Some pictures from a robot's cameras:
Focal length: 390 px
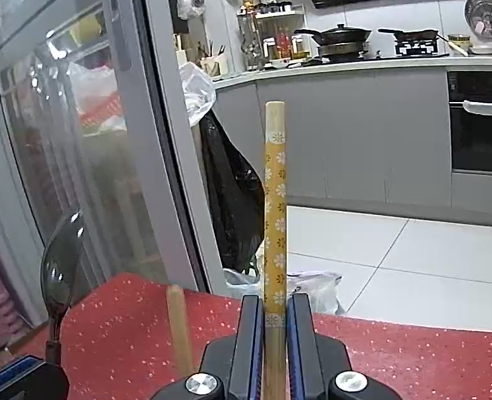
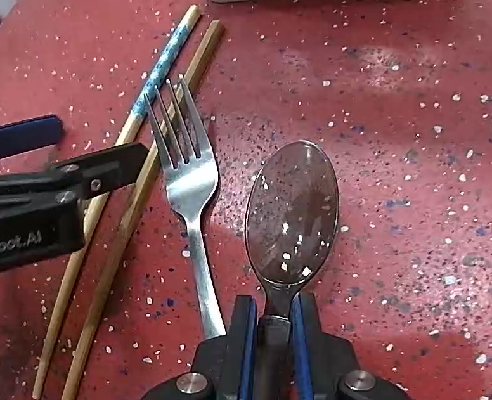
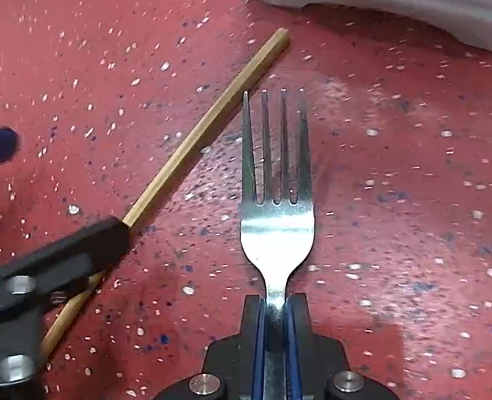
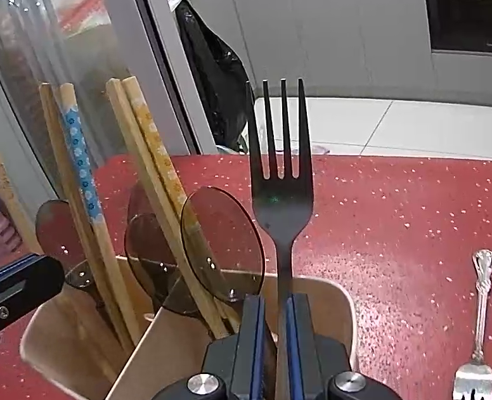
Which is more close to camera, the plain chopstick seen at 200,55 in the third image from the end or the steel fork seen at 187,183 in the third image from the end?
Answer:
The steel fork.
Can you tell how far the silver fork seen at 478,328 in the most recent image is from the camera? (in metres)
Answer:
0.227 m.
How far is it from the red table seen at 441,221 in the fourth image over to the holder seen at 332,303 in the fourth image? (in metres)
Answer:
0.238 m.
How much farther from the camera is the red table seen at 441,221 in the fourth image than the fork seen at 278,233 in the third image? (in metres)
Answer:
0.197 m.
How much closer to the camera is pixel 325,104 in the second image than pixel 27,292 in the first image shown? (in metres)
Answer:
0.941 m.
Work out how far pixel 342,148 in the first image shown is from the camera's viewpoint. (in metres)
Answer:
1.910 m.
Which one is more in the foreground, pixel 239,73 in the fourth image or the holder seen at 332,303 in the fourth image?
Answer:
The holder seen at 332,303 in the fourth image.
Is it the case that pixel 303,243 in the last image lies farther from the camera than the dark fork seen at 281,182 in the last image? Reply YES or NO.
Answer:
YES.
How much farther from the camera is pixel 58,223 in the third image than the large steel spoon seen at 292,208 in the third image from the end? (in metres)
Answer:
0.047 m.
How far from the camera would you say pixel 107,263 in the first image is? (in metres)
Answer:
0.795 m.
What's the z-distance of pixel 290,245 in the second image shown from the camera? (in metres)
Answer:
0.120 m.
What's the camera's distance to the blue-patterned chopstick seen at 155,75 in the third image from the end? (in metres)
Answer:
0.198 m.
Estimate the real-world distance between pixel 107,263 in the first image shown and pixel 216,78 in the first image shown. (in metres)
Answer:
1.613 m.
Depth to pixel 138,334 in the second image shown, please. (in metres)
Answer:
0.151 m.
